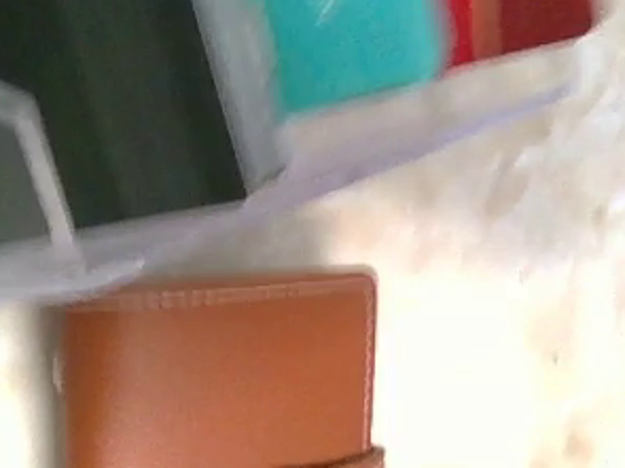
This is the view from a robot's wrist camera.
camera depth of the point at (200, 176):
11.5 cm
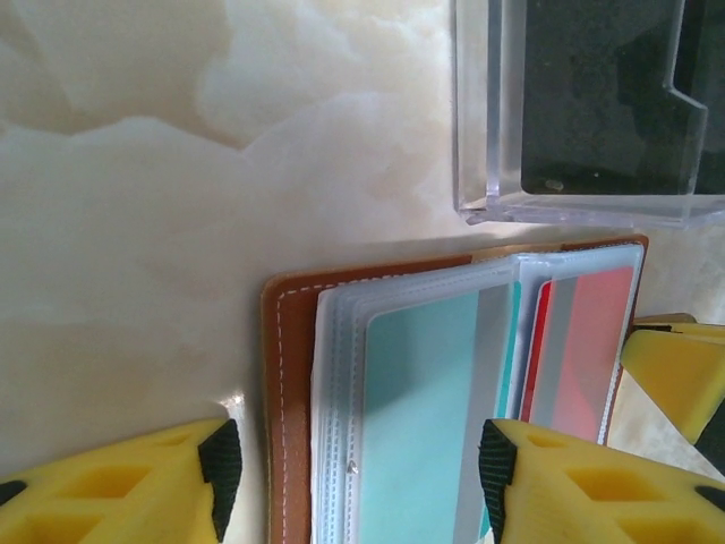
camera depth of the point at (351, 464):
10.1 cm
